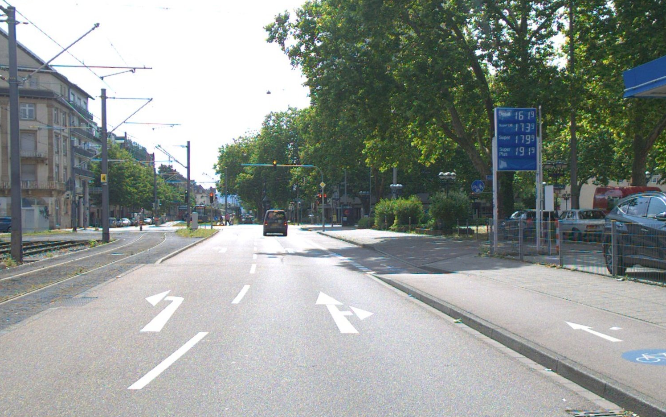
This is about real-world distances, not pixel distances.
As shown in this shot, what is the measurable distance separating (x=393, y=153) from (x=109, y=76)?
90.2 ft

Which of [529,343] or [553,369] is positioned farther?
[529,343]

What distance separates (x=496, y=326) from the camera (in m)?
9.25

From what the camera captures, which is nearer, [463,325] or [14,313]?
[463,325]

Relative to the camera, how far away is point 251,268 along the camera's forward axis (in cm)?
1972

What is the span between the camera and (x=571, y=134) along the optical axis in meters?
39.6

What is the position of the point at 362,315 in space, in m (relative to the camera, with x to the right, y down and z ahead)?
(0.45, 1.55, 10.94)

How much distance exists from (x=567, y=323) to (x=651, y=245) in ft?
15.0

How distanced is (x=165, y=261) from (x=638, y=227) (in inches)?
549

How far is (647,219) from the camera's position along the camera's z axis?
45.7 feet

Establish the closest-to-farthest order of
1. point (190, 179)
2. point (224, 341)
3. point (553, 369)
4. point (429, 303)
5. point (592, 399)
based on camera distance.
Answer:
point (592, 399), point (553, 369), point (224, 341), point (429, 303), point (190, 179)

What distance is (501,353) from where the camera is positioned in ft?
26.3

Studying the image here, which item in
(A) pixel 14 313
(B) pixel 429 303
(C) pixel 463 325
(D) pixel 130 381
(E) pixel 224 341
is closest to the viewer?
(D) pixel 130 381

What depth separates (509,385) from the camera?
6.53 m

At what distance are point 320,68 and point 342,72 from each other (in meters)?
1.25

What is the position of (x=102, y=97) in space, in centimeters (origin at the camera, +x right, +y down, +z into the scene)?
(-1178, -541, 3731)

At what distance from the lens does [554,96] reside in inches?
1358

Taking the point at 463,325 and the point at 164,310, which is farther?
the point at 164,310

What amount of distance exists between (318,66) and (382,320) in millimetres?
31711

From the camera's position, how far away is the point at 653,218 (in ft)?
45.0

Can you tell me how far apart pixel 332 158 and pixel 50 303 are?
64.9 meters

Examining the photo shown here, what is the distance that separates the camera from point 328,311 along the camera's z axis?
11.3m

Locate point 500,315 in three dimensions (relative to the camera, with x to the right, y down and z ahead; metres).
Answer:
(2.37, 1.44, 10.06)
